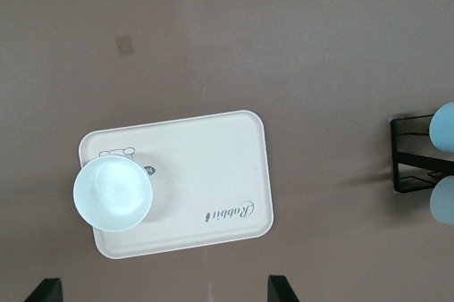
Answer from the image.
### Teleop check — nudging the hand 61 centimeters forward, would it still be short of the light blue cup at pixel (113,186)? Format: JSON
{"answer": false}

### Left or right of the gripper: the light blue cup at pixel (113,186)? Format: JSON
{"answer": "left"}

